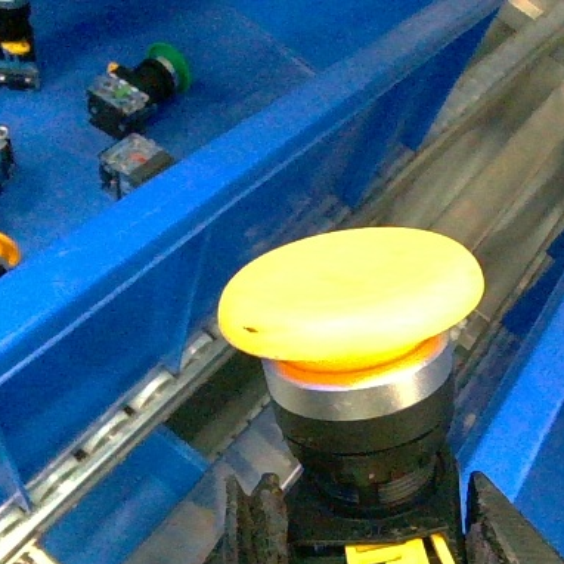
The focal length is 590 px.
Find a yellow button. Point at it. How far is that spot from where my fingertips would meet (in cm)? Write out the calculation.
Where the fingertips would meet: at (376, 493), depth ≈ 10.0 cm
Yellow button: at (337, 301), depth ≈ 7.9 cm
Ahead = object depth - fingertip depth = 7.9 - 10.0 = -2.1 cm
Right of the fingertips ≈ -0.7 cm
Down from the fingertips ≈ -3.0 cm
Straight-line distance = √(ahead² + right² + down²) = √((-2.1)² + (-0.7)² + (-3.0)²) = 3.7 cm
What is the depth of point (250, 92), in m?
0.502
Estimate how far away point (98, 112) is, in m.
0.415
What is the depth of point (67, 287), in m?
0.175
